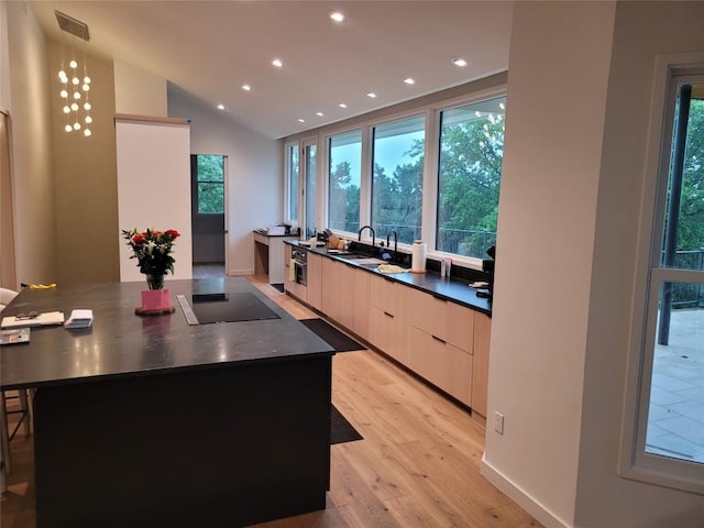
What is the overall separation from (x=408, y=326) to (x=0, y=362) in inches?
111

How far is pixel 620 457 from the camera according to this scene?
2070 millimetres

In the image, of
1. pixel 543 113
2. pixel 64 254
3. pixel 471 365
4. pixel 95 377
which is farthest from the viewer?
pixel 64 254

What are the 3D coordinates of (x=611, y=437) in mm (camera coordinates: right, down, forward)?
(1083, 724, 2080)

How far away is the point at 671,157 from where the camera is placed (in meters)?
1.98

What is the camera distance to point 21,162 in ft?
15.9

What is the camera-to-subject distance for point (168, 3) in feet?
13.6

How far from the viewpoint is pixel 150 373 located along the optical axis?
1944 mm

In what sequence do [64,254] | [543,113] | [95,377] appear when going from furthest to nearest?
1. [64,254]
2. [543,113]
3. [95,377]

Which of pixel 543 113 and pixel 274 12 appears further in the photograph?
pixel 274 12

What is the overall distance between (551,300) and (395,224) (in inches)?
138

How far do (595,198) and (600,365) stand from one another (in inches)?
27.1

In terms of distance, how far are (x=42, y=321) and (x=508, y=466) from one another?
2488mm

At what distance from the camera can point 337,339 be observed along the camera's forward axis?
528 cm

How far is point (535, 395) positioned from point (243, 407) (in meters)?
1.35

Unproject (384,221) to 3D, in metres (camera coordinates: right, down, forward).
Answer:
(0.38, -0.50, 5.90)

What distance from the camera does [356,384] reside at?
4.05m

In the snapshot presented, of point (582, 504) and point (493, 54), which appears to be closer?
point (582, 504)

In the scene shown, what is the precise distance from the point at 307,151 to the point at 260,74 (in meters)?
2.71

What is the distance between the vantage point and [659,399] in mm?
2078

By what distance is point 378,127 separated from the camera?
596 cm

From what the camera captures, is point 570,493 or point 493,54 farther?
point 493,54

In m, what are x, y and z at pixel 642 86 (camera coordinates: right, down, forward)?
(1.12, -0.68, 1.92)
